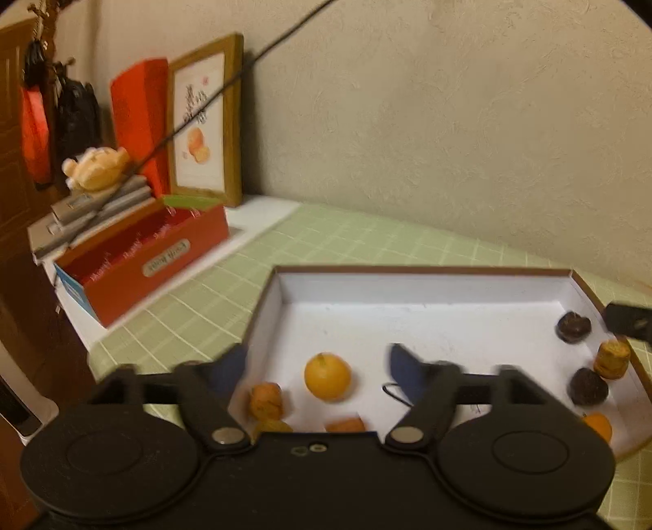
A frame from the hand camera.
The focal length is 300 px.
Compared with the spot now at the image centre, does the plush toy slip out of the picture later or earlier when the camera turns left?
later
Copying the photo's arrangement of the plush toy and the smooth round orange at column 327, row 374 onto a shelf, which side would the smooth round orange at column 327, row 374 occupy, right or left?
right
